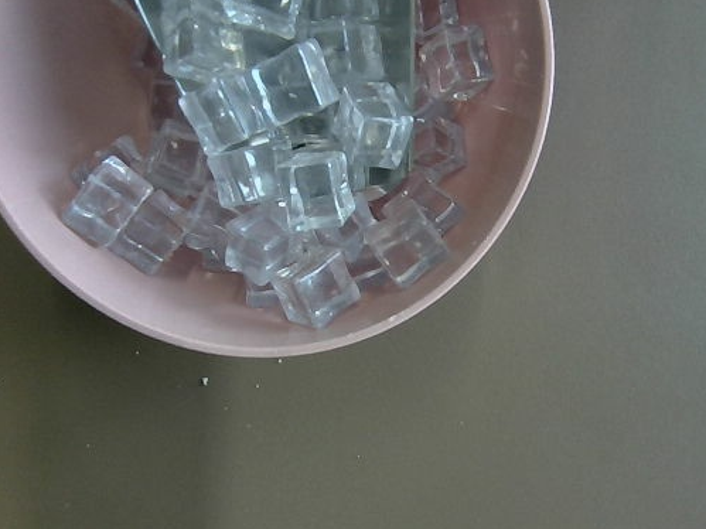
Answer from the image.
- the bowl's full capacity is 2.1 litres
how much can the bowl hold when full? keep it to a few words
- 2.1 litres
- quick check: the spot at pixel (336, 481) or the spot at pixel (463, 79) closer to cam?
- the spot at pixel (463, 79)
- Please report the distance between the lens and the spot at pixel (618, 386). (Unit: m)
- approximately 0.329 m
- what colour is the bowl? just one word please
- pink
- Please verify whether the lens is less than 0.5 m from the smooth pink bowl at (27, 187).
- yes
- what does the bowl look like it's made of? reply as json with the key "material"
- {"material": "plastic"}
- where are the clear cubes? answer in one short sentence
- the clear cubes are in the bowl.
